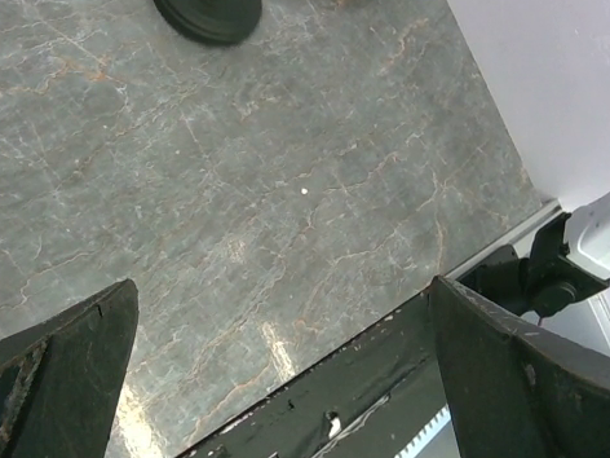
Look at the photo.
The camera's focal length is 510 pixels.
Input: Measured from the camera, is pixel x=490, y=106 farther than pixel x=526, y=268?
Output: Yes.
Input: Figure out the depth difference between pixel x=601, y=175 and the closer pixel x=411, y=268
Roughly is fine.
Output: Around 8 inches, I think.
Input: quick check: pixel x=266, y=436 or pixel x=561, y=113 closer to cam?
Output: Going with pixel x=266, y=436.
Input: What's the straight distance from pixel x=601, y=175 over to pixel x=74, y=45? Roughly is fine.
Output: Roughly 30 inches in a straight line.
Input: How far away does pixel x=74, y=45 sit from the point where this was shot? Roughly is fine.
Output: It's roughly 16 inches from the lens.
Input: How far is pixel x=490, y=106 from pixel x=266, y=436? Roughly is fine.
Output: Somewhere around 25 inches.
